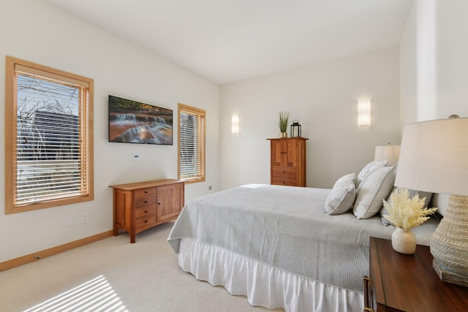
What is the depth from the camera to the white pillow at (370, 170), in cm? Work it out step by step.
Opposite edges: (356, 183), (387, 160)
Real size across the line of sight ≈ 39.4 cm
Size in pixels = √((387 - 356)² + (183 - 160)²) = 39 px
Focal length ≈ 220 px
Distance = focal length × real size / size in pixels = 220 × 39.4 / 39 = 222.3 cm
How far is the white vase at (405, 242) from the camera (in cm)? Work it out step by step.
Opposite edges: (403, 228), (404, 254)
Real size across the line of sight ≈ 12.7 cm
Size in pixels = √((404 - 403)² + (254 - 228)²) = 26 px
Distance = focal length × real size / size in pixels = 220 × 12.7 / 26 = 107.5 cm
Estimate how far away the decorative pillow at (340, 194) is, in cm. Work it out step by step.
Opposite edges: (342, 176), (341, 214)
Real size across the line of sight ≈ 29.0 cm
Size in pixels = √((342 - 341)² + (214 - 176)²) = 38 px
Distance = focal length × real size / size in pixels = 220 × 29.0 / 38 = 167.9 cm
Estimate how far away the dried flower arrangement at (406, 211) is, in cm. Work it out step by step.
Opposite edges: (382, 210), (437, 210)
Real size across the line of sight ≈ 28.1 cm
Size in pixels = 437 - 382 = 55 px
Distance = focal length × real size / size in pixels = 220 × 28.1 / 55 = 112.4 cm
